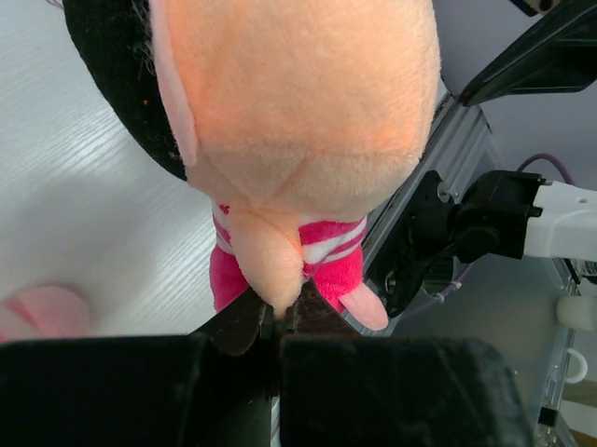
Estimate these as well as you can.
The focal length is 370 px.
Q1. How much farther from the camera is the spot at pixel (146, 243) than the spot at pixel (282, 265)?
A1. Close to 17.5 centimeters.

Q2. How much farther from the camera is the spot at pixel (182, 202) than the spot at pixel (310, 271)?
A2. Close to 18.1 centimeters.

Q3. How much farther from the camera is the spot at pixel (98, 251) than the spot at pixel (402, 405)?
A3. Close to 22.3 centimeters.

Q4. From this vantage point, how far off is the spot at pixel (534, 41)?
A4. 12.5 centimeters.

